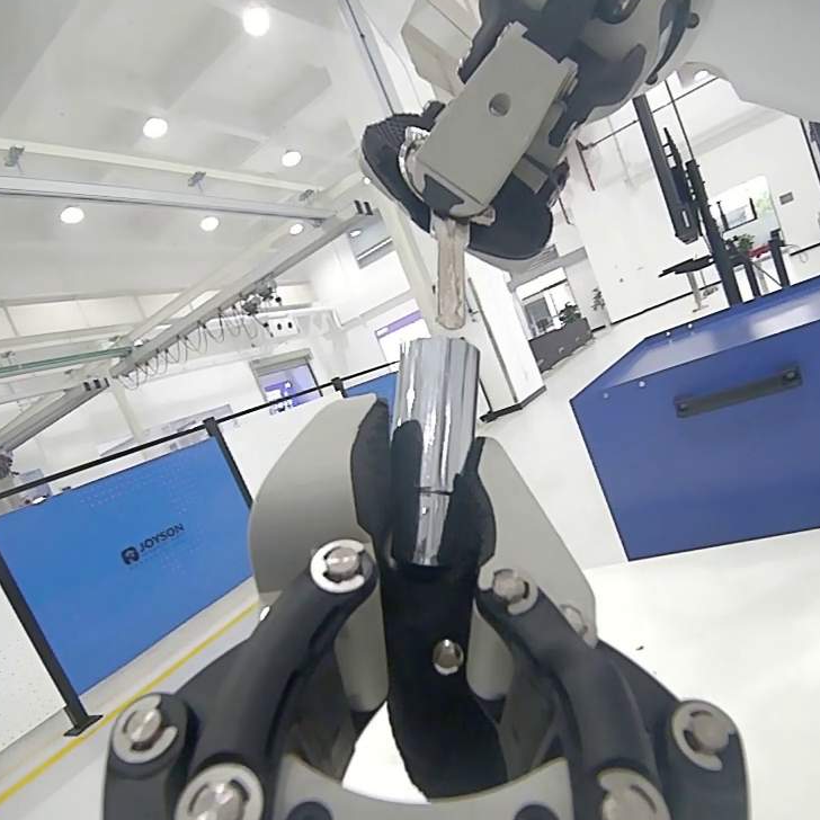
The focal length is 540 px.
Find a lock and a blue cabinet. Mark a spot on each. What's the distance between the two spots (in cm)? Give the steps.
Lock: at (438, 385), depth ~ 12.5 cm
Blue cabinet: at (774, 433), depth ~ 63.6 cm
Difference across the image ~ 41.4 cm
Depth difference = 63.6 - 12.5 = 51.1 cm
Distance = sqrt(difference across the image**2 + depth difference**2) = sqrt(41.4**2 + 51.1**2) = 65.8 cm
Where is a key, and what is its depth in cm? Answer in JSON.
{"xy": [451, 281], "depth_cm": 14.6}
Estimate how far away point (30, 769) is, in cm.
238.4
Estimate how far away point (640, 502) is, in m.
0.747
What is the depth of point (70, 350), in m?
6.168
